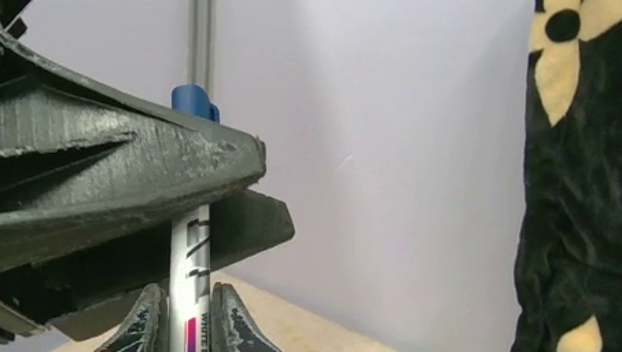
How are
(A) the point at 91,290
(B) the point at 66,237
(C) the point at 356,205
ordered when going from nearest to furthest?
(B) the point at 66,237, (A) the point at 91,290, (C) the point at 356,205

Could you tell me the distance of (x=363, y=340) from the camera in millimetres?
874

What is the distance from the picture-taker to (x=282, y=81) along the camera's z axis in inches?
34.78

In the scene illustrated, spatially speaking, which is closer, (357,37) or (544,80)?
(544,80)

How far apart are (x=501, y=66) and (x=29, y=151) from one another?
0.663 m

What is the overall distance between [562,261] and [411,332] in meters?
0.350

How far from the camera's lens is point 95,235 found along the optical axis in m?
0.137

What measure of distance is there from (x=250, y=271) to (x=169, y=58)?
0.370 meters

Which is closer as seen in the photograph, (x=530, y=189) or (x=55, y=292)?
(x=55, y=292)

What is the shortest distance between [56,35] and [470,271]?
0.604 metres

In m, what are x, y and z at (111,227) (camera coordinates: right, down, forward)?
(-0.047, 0.012, 0.136)

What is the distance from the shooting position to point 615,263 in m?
0.500

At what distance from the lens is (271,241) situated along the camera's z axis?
0.549ft

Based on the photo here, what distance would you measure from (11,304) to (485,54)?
667mm

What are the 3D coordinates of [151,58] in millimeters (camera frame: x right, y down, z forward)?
(-235, -173, 860)

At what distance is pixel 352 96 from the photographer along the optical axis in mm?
832

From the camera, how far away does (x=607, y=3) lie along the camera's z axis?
1.792ft

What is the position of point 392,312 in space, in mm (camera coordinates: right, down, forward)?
(112, 196, 866)

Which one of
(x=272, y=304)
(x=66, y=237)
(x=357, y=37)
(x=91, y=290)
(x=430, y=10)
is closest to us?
(x=66, y=237)

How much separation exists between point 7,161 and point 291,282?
83.3 cm

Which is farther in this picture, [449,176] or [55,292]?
[449,176]

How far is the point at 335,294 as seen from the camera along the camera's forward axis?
912mm

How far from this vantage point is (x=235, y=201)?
169 millimetres
